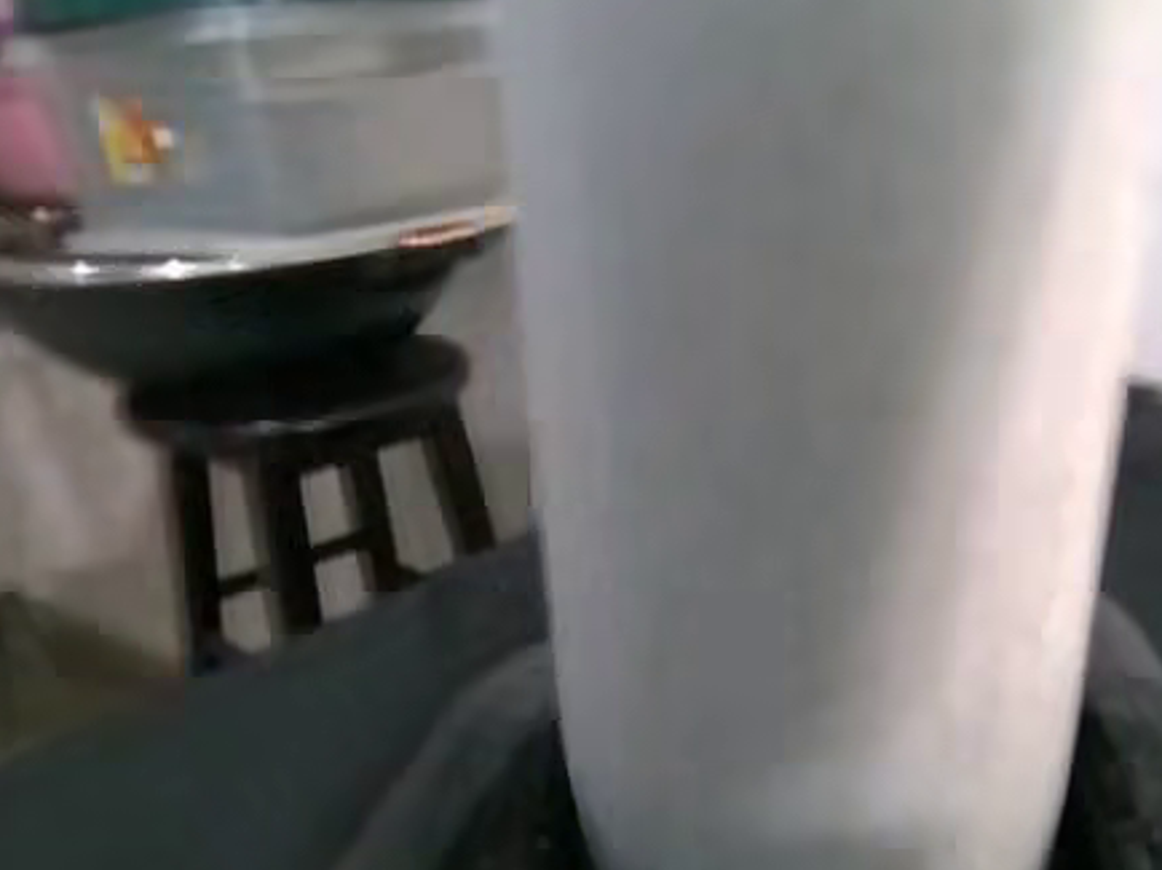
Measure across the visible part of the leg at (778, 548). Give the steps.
Physical span ≈ 3.1 cm
Edges: (544, 548), (1101, 548)
Span in pixels = 1101 − 544 = 557 px
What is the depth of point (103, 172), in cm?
60.7
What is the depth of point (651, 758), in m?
0.061
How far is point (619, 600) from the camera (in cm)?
5.8
